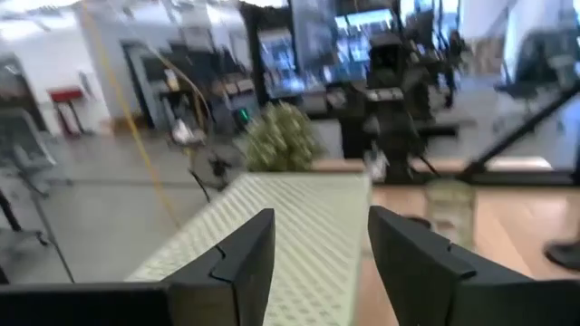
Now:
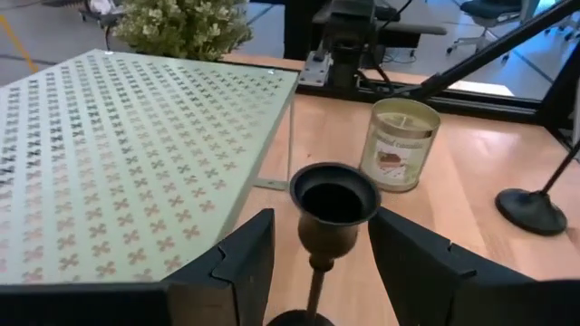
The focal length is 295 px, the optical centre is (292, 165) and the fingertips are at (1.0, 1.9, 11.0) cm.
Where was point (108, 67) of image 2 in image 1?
[258, 186]
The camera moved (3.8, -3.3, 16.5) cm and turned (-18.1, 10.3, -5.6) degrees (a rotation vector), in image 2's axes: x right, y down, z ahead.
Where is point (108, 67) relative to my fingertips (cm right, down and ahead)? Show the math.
In image 1: (258, 186)
Lens distortion: small
Corrected for the turn = (258, 186) rotated by (18.1, -10.3, 5.6) degrees = (203, 84)
Parallax in x = 203 - 108 = 95 px
Pixels from centre = 203 - 292 = -89 px
Depth = (focal length * move right - pixels from centre * move ahead) / parallax = (295 * 3.8 - (-89) * 16.5) / 95 = (1121 - (-1468.5)) / 95 = 2589.5 / 95 = 27.3 cm
Right of the camera ≈ -17.3 cm
Down from the camera ≈ -9.2 cm
From the fingertips = (right, down, depth) - fingertips = (-17.3, -9.2, 27.3) - (1.0, 1.9, 11.0) = (-18.3, -11.1, 16.3) cm
Between the fingers? no
